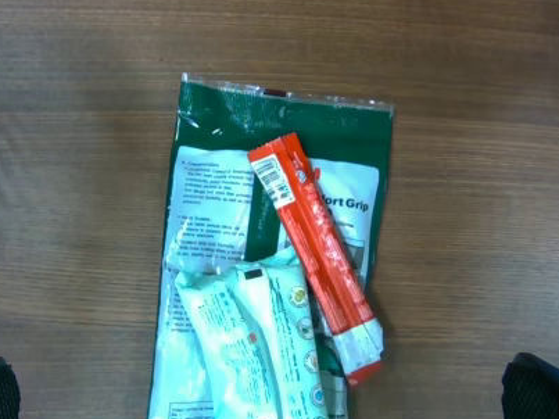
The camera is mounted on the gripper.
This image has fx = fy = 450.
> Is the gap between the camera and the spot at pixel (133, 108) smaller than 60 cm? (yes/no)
Yes
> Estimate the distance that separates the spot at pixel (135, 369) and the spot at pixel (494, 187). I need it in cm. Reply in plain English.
The spot at pixel (494, 187) lies at a distance from the spot at pixel (135, 369) of about 27.0 cm.
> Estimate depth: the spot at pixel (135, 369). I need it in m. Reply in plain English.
From the lens, the spot at pixel (135, 369) is about 0.284 m away.
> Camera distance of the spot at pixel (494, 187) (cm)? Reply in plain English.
Relative to the camera, the spot at pixel (494, 187) sits at a depth of 31.4 cm.
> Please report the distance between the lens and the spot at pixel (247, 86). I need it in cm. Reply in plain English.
From where the picture was taken, the spot at pixel (247, 86) is about 29.7 cm away.
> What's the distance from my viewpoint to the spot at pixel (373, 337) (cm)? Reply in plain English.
From the viewpoint of this photo, the spot at pixel (373, 337) is 26.4 cm away.
